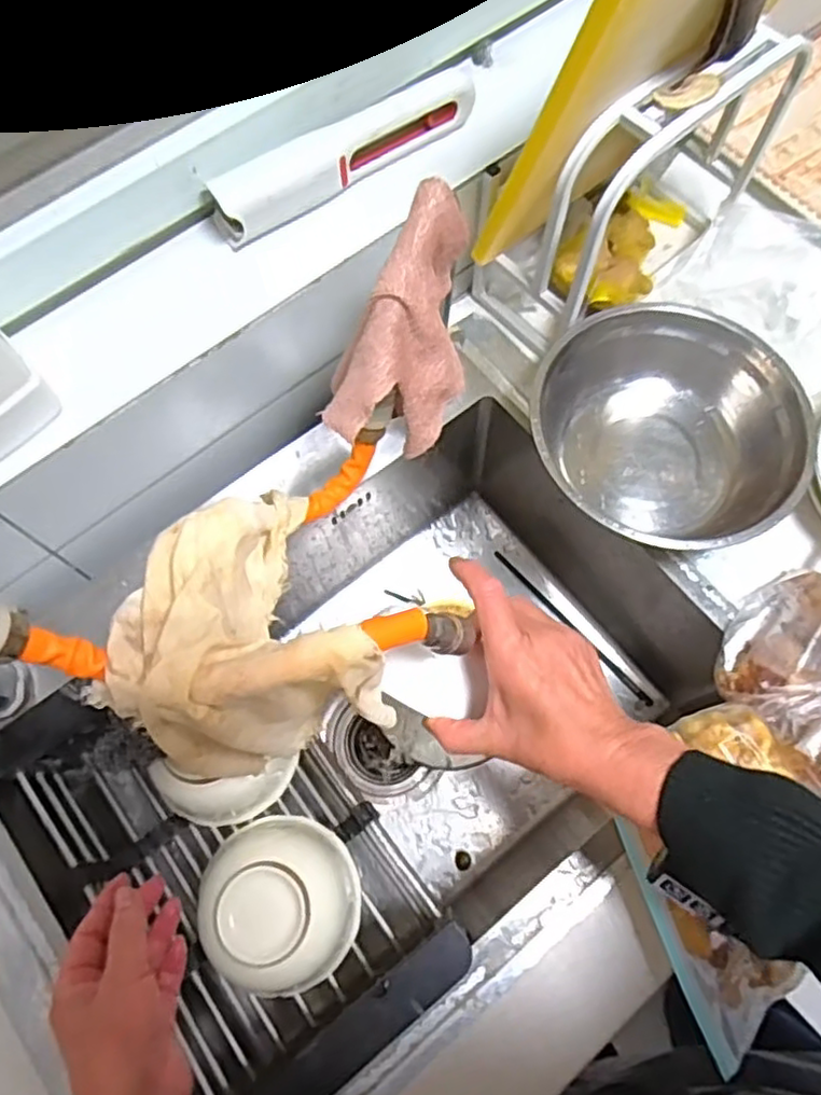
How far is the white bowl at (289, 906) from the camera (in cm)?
56.5
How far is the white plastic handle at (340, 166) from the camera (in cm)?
57.3
